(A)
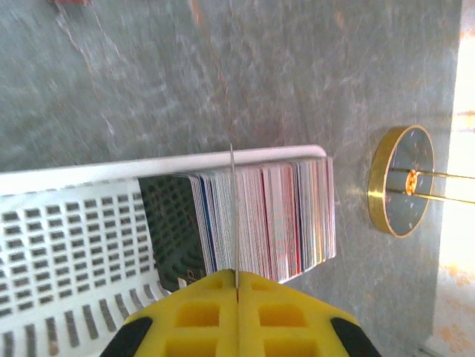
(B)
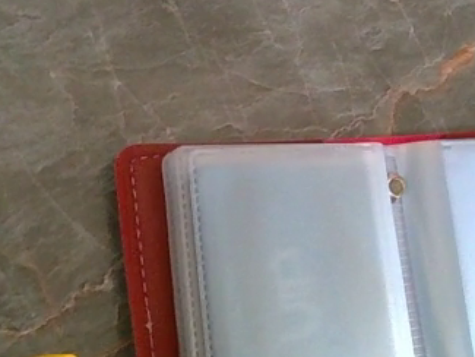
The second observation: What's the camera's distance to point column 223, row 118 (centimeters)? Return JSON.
{"result_cm": 15.1}
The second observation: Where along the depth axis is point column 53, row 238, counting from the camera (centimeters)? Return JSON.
{"result_cm": 13.0}
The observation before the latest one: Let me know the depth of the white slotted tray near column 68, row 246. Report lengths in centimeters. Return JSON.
{"result_cm": 16.9}
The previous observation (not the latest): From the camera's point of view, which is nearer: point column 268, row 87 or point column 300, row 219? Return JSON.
{"result": "point column 300, row 219"}
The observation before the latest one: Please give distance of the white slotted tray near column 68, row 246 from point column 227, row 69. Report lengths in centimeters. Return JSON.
{"result_cm": 16.3}
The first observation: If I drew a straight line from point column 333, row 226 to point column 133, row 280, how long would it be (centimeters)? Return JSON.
{"result_cm": 15.6}
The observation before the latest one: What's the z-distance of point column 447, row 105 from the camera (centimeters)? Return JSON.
{"result_cm": 50.0}
